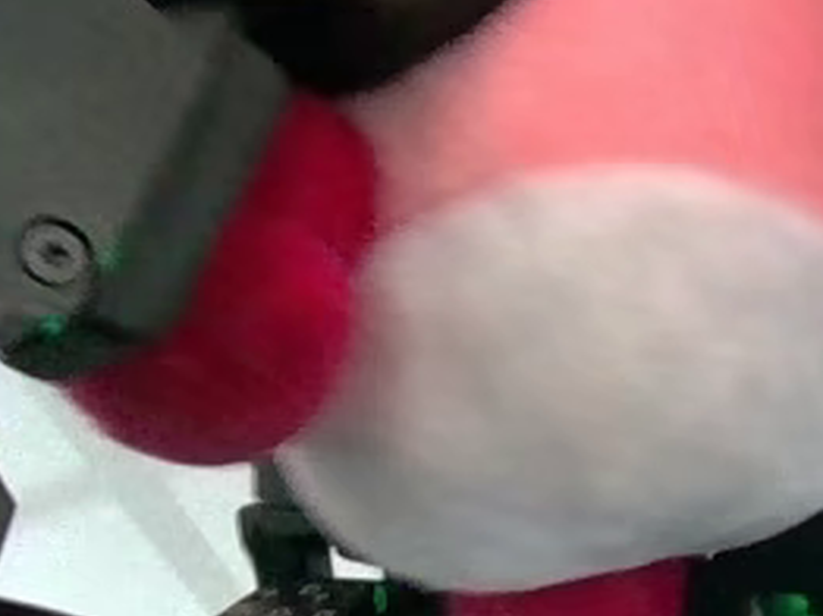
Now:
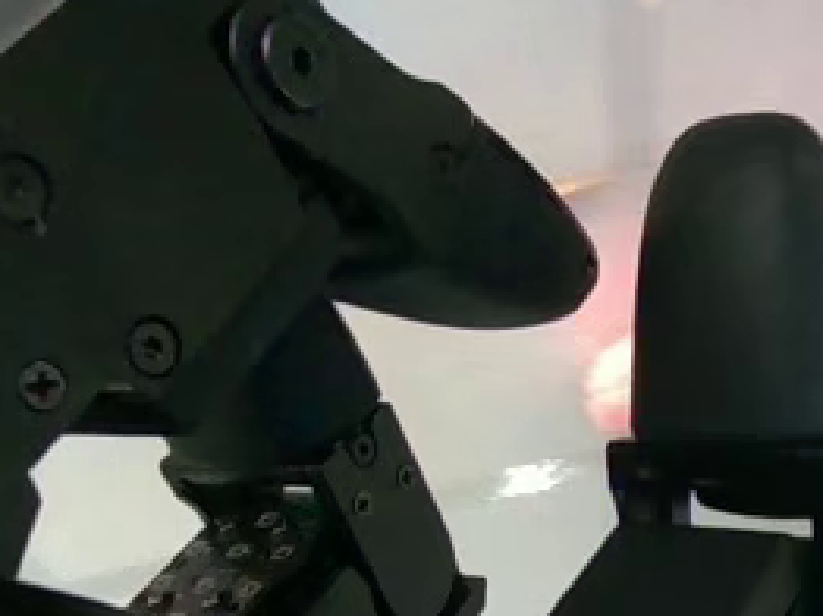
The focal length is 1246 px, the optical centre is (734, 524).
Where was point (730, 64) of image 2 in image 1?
out of view
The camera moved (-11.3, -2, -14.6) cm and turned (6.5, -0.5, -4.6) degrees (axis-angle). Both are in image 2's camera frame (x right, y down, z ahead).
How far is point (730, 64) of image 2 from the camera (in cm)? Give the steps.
Match in image 1: out of view, so can't triangulate
Depth: about 28.9 cm
